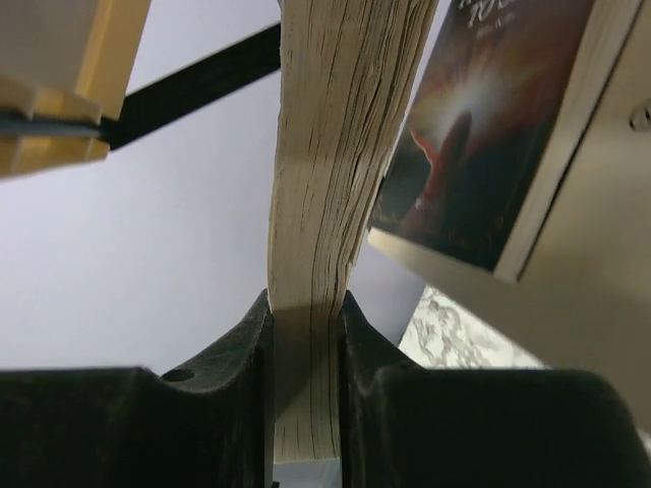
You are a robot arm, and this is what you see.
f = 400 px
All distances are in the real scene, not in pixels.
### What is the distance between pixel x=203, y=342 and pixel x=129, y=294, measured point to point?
roughly 0.133 meters

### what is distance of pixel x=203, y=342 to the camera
roughly 0.625 meters

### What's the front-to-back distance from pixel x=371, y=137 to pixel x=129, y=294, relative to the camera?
roughly 0.477 meters

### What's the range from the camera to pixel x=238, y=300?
roughly 0.619 meters

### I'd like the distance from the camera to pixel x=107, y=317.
roughly 0.578 meters

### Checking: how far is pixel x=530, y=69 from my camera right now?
roughly 0.167 meters

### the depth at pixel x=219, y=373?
roughly 0.075 meters

